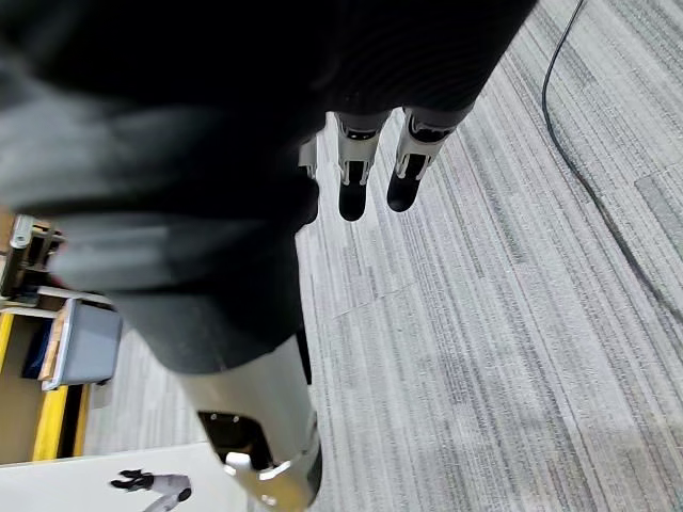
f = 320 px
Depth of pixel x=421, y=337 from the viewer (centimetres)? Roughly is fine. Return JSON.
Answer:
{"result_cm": 64}
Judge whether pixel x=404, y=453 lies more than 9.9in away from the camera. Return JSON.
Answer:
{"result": true}
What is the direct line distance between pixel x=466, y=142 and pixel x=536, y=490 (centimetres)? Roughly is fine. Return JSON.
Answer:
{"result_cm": 62}
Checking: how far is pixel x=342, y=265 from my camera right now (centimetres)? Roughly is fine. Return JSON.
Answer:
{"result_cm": 85}
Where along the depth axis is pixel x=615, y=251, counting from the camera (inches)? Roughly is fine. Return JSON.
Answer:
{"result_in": 18}
